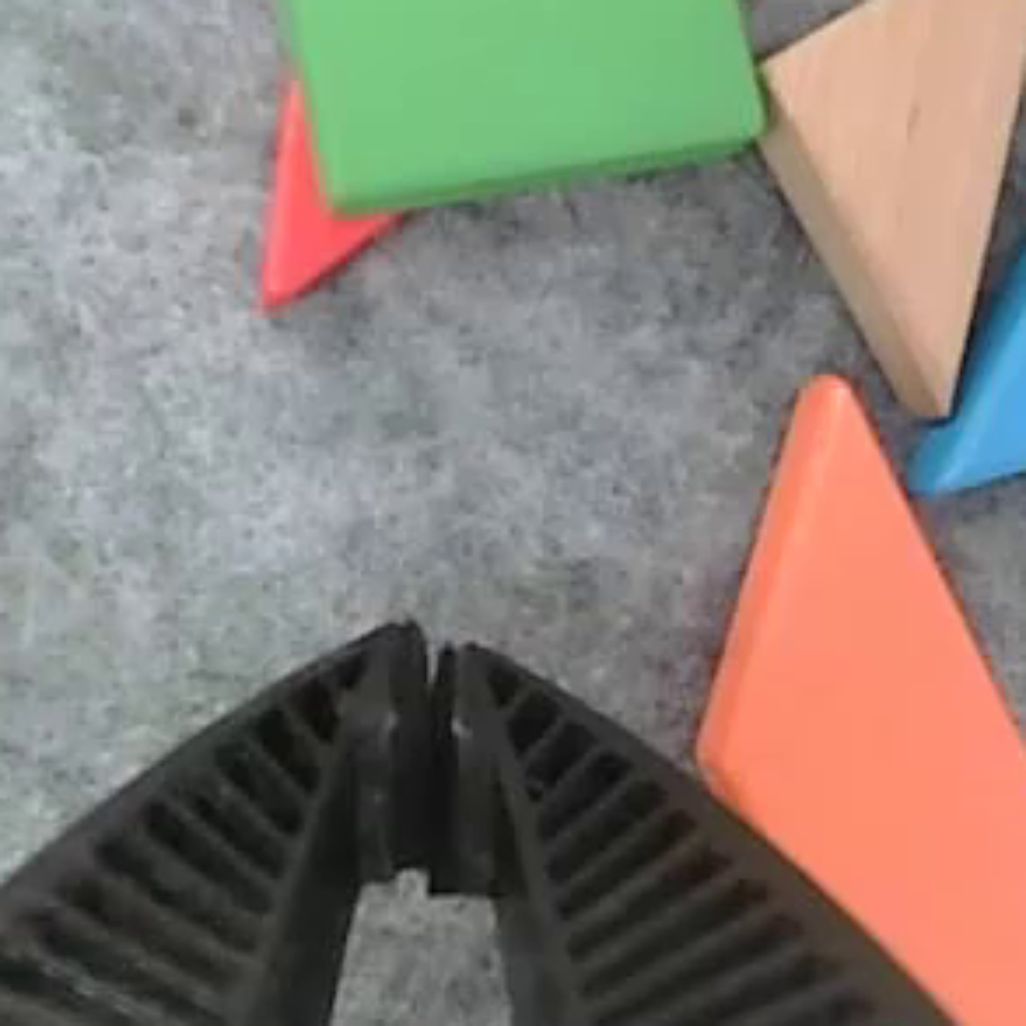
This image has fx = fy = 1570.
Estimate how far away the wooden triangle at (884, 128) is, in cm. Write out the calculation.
Real size ~ 2.2 cm
Edges: (770, 103), (1006, 156)
Size in the image = sqrt((1006 - 770)**2 + (156 - 103)**2) = 242 px
Depth = focal length * real size / size in the image = 1570 * 2.2 / 242 = 14.3 cm
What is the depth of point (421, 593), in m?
0.136
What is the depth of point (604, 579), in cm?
13.9
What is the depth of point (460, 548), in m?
0.136
